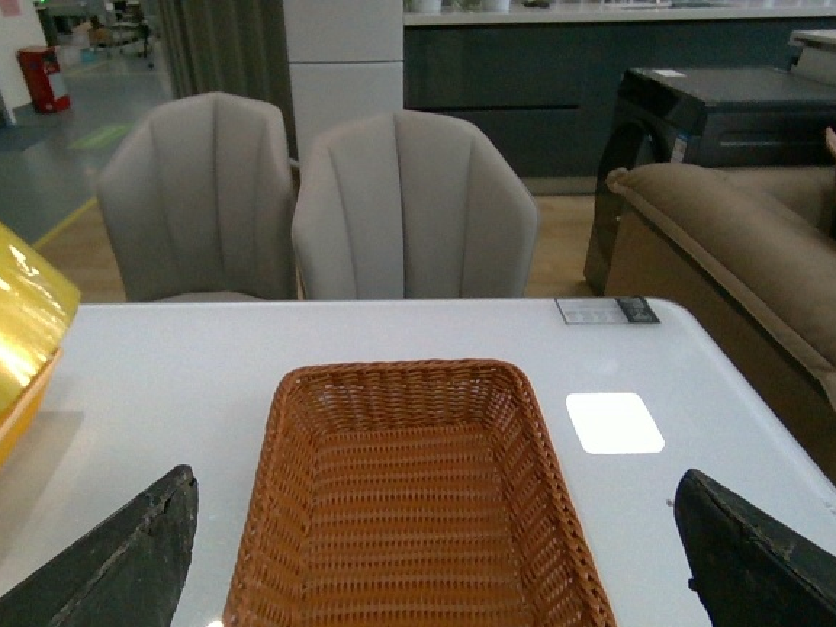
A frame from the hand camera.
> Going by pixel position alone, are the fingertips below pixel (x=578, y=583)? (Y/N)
N
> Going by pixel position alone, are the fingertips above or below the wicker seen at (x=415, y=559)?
above
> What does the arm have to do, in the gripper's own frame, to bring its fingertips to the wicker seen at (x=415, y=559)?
1.2 cm right, 30.1 cm down and 24.0 cm forward
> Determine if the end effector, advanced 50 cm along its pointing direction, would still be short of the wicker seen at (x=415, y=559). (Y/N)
N
